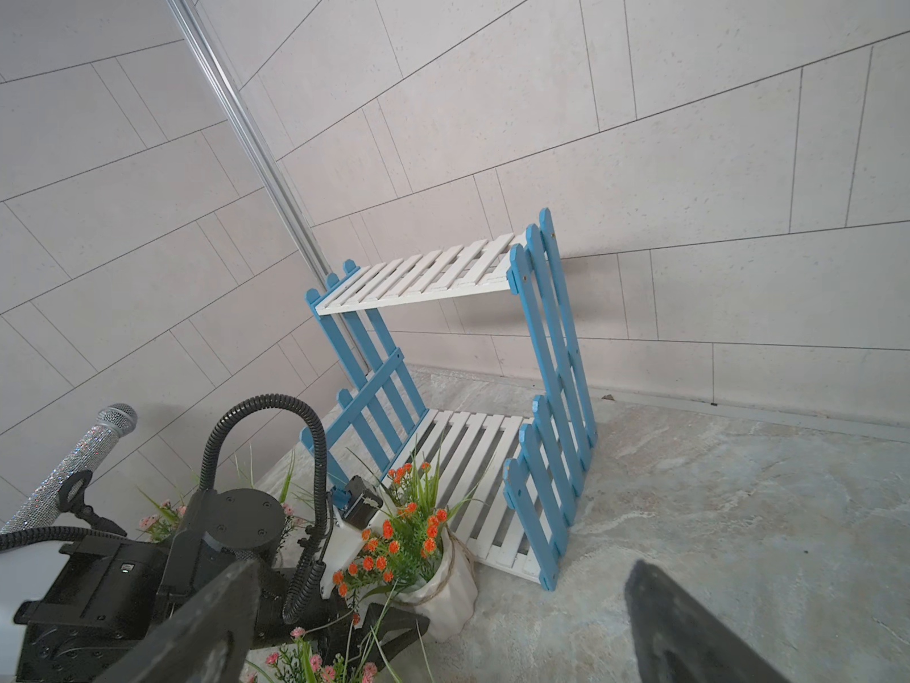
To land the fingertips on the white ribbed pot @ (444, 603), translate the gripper zero centimetres right, twenty-eight centimetres down and eighteen centimetres forward.
